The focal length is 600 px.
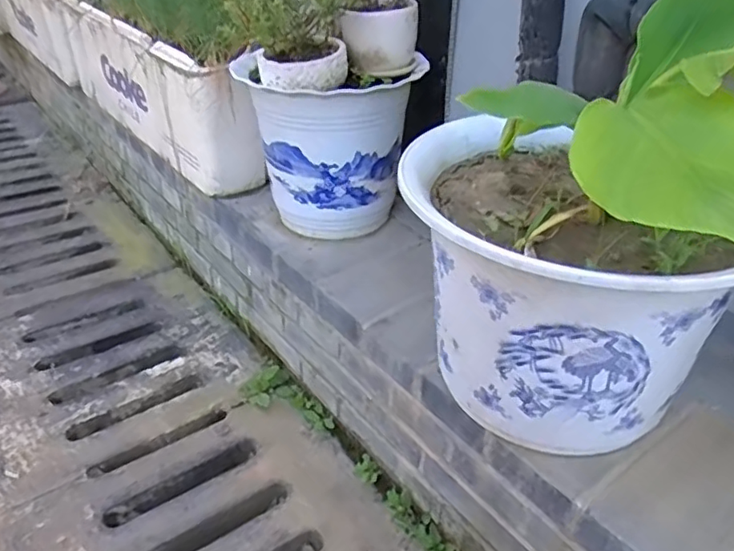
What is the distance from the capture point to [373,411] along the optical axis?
0.913 meters

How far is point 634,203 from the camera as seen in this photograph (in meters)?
0.408

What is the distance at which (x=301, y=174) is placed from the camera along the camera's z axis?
95.9 cm

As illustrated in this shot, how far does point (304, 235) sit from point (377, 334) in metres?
0.288

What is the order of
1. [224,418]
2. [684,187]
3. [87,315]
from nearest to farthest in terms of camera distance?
[684,187] < [224,418] < [87,315]

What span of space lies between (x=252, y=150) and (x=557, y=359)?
752 mm

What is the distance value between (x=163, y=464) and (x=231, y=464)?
4.23 inches

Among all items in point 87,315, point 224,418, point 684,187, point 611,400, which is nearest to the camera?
point 684,187

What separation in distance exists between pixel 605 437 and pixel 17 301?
1.255 m

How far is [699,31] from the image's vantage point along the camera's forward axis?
0.540m

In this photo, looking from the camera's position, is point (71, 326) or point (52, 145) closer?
point (71, 326)

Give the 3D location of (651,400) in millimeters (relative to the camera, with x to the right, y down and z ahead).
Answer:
(286, 126, 604)

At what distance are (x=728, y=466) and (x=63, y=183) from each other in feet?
6.067

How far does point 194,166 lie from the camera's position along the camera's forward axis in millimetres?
1194

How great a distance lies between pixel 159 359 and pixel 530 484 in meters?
0.792

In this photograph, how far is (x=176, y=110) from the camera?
1163 mm

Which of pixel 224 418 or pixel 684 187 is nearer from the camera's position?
pixel 684 187

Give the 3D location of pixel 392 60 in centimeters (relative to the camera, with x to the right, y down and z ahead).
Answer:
(4.0, -34.4, 95.9)

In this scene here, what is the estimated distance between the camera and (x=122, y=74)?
1395 mm

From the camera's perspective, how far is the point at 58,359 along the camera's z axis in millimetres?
1158

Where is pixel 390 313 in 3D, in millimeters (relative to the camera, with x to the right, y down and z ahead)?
(34, 54, 855)

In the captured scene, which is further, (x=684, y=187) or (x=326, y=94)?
(x=326, y=94)

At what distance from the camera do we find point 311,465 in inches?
38.51
